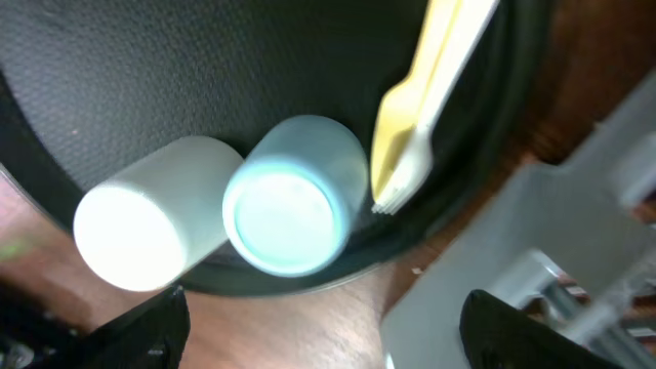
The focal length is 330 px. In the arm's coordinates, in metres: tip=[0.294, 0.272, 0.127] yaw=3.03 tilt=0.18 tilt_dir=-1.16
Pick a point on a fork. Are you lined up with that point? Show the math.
Fork: at (411, 133)
Going straight down, the gripper lands at: (336, 234)
Error right in the picture: about 0.040 m
Error up in the picture: about 0.034 m
Picture right, in the arm's axes = (cos(yaw), sin(yaw)) = (cos(3.03), sin(3.03)) = (-0.994, 0.111)
Picture up, in the arm's axes = (-sin(yaw), cos(yaw)) = (-0.111, -0.994)
Move = error right * picture right + error up * picture up = 0.040 * (-0.994, 0.111) + 0.034 * (-0.111, -0.994) = (-0.044, -0.029) m
Target = tip + move = (0.294, 0.272) + (-0.044, -0.029) = (0.250, 0.243) m
Length of the move = sqrt((-0.044)^2 + (-0.029)^2) = 0.053 m
Lined up (within 0.02 m)? 0.053 >= 0.02, so no
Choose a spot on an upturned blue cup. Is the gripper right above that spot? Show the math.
Upturned blue cup: at (295, 195)
Going straight down, the gripper lands at: (336, 234)
Error right in the picture: about -0.017 m
Error up in the picture: about 0.016 m
Picture right, in the arm's axes = (cos(yaw), sin(yaw)) = (cos(3.03), sin(3.03)) = (-0.994, 0.111)
Picture up, in the arm's axes = (-sin(yaw), cos(yaw)) = (-0.111, -0.994)
Move = error right * picture right + error up * picture up = -0.017 * (-0.994, 0.111) + 0.016 * (-0.111, -0.994) = (0.015, -0.018) m
Target = tip + move = (0.294, 0.272) + (0.015, -0.018) = (0.309, 0.254) m
Length of the move = sqrt(0.015^2 + (-0.018)^2) = 0.023 m
Lined up (within 0.02 m)? 0.023 >= 0.02, so no
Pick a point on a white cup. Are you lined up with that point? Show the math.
White cup: at (154, 221)
Going straight down, the gripper lands at: (336, 234)
Error right in the picture: about -0.083 m
Error up in the picture: about 0.001 m
Picture right, in the arm's axes = (cos(yaw), sin(yaw)) = (cos(3.03), sin(3.03)) = (-0.994, 0.111)
Picture up, in the arm's axes = (-sin(yaw), cos(yaw)) = (-0.111, -0.994)
Move = error right * picture right + error up * picture up = -0.083 * (-0.994, 0.111) + 0.001 * (-0.111, -0.994) = (0.082, -0.010) m
Target = tip + move = (0.294, 0.272) + (0.082, -0.010) = (0.376, 0.262) m
Length of the move = sqrt(0.082^2 + (-0.010)^2) = 0.083 m
Lined up (within 0.02 m)? 0.083 >= 0.02, so no
